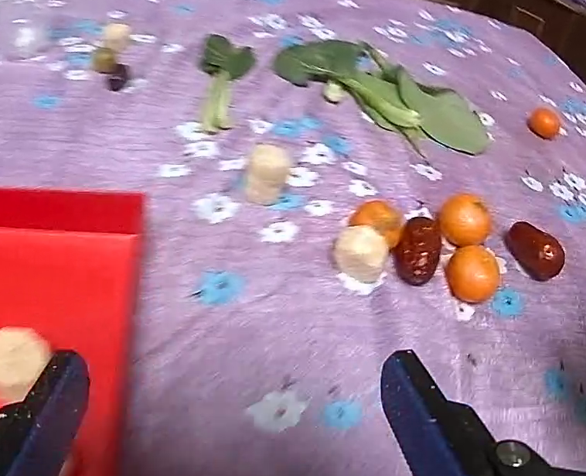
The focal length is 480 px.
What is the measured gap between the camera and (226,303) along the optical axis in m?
0.25

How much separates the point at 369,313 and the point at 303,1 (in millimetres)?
468

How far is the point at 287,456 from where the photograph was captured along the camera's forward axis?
200 mm

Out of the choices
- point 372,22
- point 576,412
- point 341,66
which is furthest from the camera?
point 372,22

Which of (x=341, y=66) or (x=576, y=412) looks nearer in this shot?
(x=576, y=412)

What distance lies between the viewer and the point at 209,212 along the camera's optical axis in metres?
0.29

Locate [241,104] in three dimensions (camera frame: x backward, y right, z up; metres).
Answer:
(-0.380, -0.041, 0.110)

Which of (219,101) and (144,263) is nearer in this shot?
(144,263)

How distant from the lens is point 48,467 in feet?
0.25

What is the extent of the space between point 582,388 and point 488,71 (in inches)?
16.72

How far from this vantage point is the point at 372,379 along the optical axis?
0.23m

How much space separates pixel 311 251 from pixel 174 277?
83mm

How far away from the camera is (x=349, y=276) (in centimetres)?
27.8

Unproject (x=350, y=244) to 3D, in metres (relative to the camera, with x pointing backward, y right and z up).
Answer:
(-0.265, 0.032, -0.003)

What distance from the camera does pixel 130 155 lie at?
1.040ft

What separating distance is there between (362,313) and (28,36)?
0.39 meters

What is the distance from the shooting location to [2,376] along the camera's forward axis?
17.0 cm
